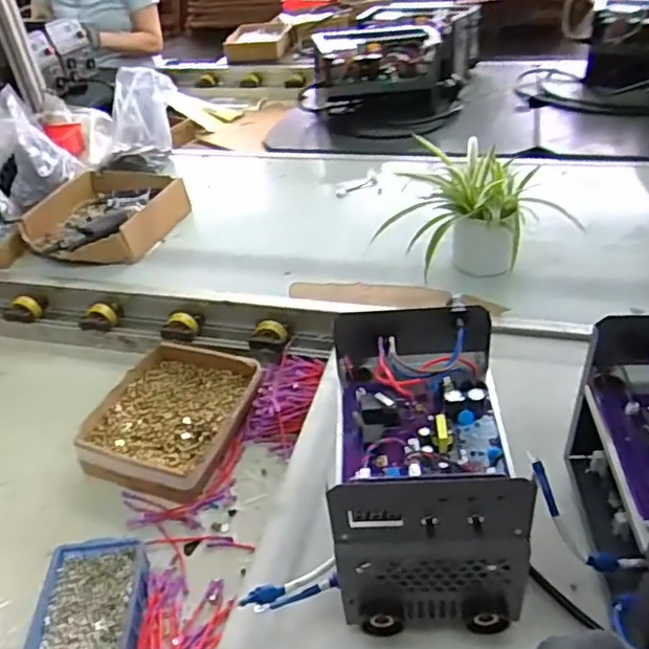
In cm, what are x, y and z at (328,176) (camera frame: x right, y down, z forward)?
(0.7, -30.2, 128.1)

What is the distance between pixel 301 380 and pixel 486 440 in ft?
1.252

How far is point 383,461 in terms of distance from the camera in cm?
52.6

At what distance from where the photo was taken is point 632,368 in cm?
55.0

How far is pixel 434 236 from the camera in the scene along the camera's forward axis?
2.887 ft

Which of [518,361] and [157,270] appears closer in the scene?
[518,361]

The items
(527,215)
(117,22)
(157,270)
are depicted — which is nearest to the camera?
(527,215)

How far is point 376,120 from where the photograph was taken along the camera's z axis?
1.435 m

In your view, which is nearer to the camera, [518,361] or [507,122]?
[518,361]

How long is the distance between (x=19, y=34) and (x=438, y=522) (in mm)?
1353

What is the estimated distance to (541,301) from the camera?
3.207 ft

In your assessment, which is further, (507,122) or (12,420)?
(507,122)

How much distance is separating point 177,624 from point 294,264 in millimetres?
562

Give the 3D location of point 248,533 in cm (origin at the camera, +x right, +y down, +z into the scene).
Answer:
(-8.9, 24.5, 73.8)

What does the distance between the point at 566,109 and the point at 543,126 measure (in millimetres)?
129

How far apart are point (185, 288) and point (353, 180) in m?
0.422

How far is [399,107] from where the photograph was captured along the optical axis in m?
1.443

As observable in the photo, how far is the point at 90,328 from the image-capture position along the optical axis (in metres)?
1.008

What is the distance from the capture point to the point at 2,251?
110.8cm

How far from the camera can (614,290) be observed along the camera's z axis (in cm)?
86.7

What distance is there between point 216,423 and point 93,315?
33.3cm

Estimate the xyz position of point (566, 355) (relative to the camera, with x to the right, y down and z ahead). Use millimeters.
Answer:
(309, 39, 800)

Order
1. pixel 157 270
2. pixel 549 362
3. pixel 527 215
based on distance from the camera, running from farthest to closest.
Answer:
pixel 157 270 → pixel 527 215 → pixel 549 362
